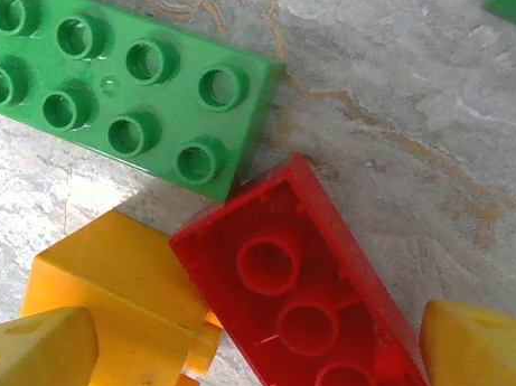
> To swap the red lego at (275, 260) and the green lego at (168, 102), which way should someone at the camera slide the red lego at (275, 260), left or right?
left
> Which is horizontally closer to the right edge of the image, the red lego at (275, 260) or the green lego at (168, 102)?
the red lego
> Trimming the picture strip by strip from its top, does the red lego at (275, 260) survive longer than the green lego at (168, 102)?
yes
